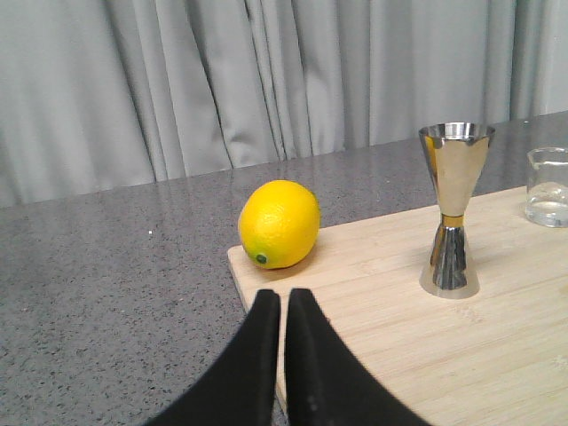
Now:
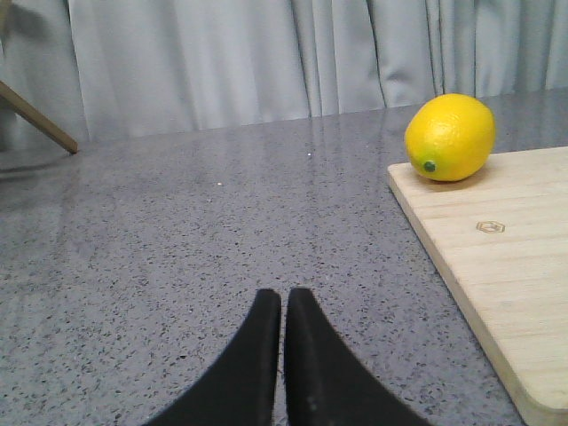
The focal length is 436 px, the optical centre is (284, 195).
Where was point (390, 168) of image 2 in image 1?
[229, 252]
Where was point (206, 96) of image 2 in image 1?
[29, 166]
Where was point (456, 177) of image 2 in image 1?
[288, 264]
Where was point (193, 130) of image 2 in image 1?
[16, 204]
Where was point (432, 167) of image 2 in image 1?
[264, 259]
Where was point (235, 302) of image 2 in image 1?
out of view
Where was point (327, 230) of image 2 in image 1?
[161, 338]
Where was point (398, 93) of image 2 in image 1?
[243, 154]
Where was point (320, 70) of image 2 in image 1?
[161, 134]
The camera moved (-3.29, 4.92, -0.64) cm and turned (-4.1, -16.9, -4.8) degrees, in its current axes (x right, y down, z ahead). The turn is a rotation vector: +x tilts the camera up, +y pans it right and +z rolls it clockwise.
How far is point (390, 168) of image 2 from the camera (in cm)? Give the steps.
In image 1: (229, 252)
Lens distortion: small
Without the rotation = (229, 252) rotated by (4.1, 16.9, 4.8) degrees = (355, 221)
Disparity in y = 221 − 168 = 53 px
Pixels from centre = 221 − 195 = 26 px
Depth = (focal length × move down − pixels from centre × move ahead) ÷ disparity = (436 × 4.92 − 26 × (-0.64)) ÷ 53 = (2145.12 − (-16.64)) ÷ 53 = 2161.76 ÷ 53 = 40.8 cm
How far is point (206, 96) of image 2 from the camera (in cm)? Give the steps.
In image 1: (29, 166)
Lens distortion: small
Without the rotation = (29, 166) rotated by (4.1, 16.9, 4.8) degrees = (183, 125)
Disparity in y = 125 − 96 = 29 px
Pixels from centre = 125 − 195 = -70 px
Depth = (focal length × move down − pixels from centre × move ahead) ÷ disparity = (436 × 4.92 − (-70) × (-0.64)) ÷ 29 = (2145.12 − 44.8) ÷ 29 = 2100.32 ÷ 29 = 72.4 cm
